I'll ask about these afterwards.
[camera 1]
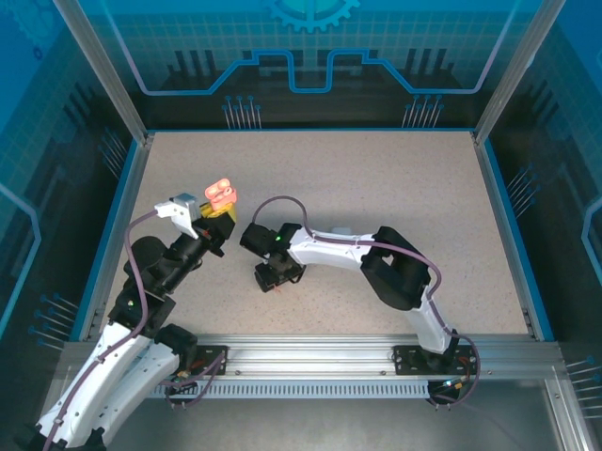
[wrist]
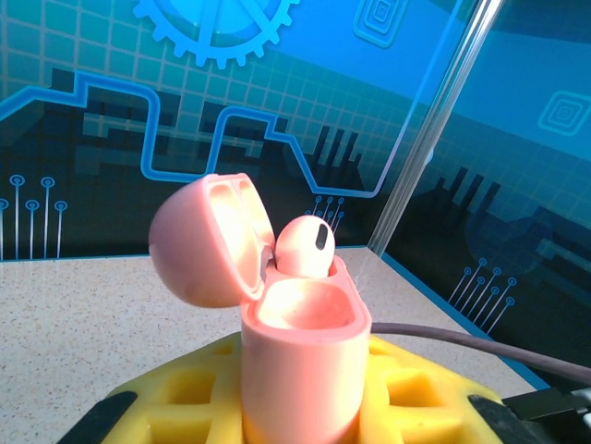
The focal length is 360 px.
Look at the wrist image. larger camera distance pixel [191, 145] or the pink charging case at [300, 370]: pixel [191, 145]
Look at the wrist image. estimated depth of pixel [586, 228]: 0.668 m
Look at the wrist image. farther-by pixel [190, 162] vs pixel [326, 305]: 0.578 m
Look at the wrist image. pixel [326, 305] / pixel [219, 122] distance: 0.618 m
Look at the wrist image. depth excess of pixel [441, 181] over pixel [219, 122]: 0.268 m
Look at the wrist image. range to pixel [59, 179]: 0.547 m
